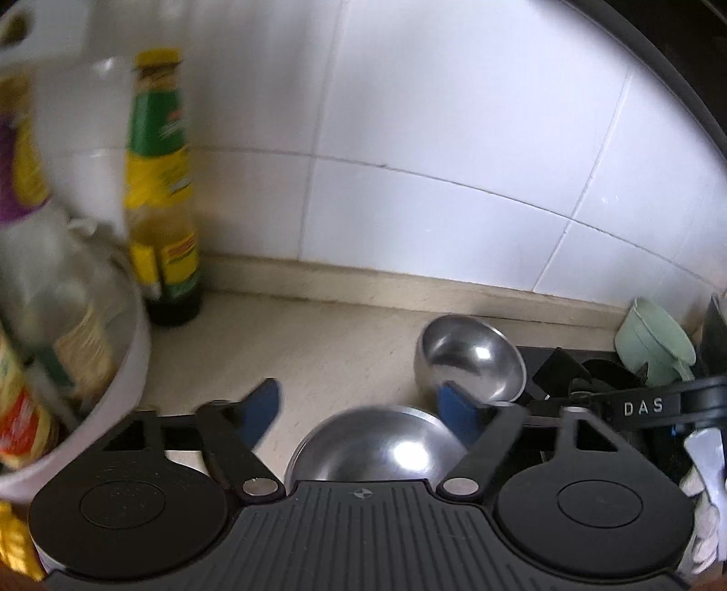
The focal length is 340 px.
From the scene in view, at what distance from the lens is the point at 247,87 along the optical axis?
0.800 feet

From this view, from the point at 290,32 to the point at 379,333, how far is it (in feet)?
1.042

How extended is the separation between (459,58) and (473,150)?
97mm

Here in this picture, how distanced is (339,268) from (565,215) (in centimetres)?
29.1

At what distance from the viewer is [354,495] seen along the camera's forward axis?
57 millimetres

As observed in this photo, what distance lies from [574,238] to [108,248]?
57.1cm

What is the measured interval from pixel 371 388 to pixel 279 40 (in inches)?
13.02

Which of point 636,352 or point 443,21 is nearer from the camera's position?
point 443,21

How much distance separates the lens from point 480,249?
38.6 centimetres

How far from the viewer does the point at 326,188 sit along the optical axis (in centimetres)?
32.1

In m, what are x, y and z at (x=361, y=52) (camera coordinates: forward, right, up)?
(0.234, 0.000, 0.222)

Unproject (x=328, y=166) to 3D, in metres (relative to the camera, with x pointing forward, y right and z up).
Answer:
(0.306, -0.032, 0.136)

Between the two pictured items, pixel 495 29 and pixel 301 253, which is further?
pixel 301 253

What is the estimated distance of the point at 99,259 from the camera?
0.888 ft

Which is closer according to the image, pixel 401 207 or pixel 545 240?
pixel 401 207

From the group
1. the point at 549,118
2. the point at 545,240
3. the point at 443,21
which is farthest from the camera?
the point at 545,240

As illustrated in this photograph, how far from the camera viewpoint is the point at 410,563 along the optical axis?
4.0 centimetres

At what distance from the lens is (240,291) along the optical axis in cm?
37.2

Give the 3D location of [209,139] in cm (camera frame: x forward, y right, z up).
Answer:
(27.0, -14.4, 16.0)

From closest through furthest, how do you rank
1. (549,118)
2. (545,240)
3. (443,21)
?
(443,21) < (549,118) < (545,240)

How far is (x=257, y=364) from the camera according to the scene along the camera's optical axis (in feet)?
1.014

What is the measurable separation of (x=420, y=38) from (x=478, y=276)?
28.7 cm

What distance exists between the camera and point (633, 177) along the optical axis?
322 millimetres
